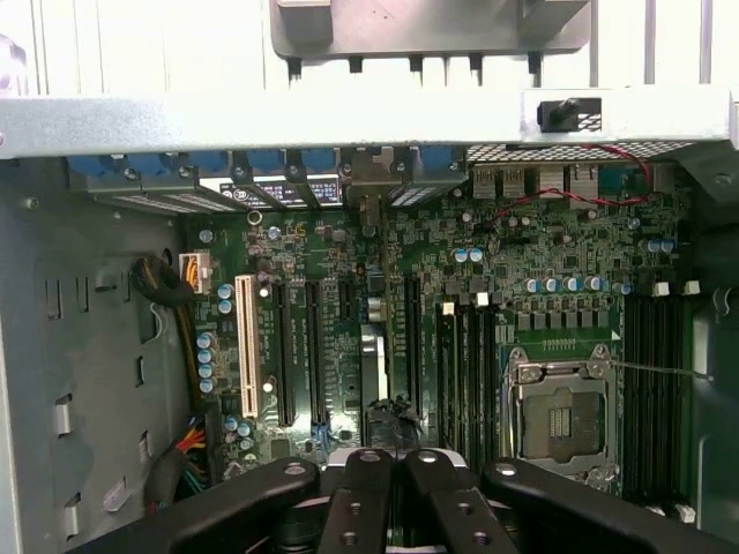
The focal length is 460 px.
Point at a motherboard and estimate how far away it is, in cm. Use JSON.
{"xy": [460, 326], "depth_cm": 28.3}
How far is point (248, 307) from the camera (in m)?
0.269
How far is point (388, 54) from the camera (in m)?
0.290
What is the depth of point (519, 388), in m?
0.290
